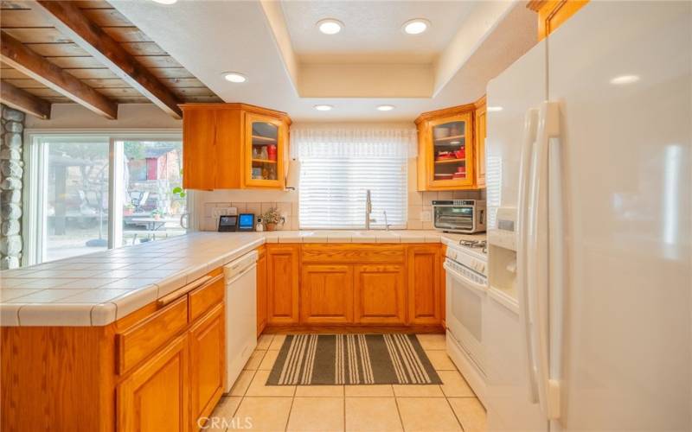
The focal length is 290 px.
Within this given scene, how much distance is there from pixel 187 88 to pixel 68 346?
2.54m

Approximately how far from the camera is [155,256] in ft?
5.36

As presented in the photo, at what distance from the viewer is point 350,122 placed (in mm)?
3236

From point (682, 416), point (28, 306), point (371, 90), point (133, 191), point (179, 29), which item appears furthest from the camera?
point (133, 191)

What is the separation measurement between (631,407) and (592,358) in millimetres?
103

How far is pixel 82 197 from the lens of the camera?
3.10 meters

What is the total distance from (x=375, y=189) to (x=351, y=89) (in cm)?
117

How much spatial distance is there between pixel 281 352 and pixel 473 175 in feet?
7.52

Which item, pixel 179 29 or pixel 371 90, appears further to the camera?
pixel 371 90

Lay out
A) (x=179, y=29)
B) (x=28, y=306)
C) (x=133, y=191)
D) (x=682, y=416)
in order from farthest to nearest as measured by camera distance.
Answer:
(x=133, y=191), (x=179, y=29), (x=28, y=306), (x=682, y=416)

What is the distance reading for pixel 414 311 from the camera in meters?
2.60

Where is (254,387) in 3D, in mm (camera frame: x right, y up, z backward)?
(-583, -1097, -1865)

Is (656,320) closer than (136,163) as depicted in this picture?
Yes

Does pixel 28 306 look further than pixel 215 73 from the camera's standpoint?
No

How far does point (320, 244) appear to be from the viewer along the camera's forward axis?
2.62 metres

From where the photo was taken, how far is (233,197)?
3197 millimetres

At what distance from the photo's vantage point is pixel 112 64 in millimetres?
2053

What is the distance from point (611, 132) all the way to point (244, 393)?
2.11 meters

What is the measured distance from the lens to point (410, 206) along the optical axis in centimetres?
330

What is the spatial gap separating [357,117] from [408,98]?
2.29 ft

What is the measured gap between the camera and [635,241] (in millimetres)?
574

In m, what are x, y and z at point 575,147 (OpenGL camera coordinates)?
(0.56, 0.17, -0.71)

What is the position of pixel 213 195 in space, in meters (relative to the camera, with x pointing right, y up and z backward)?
(-1.45, 0.22, -3.18)
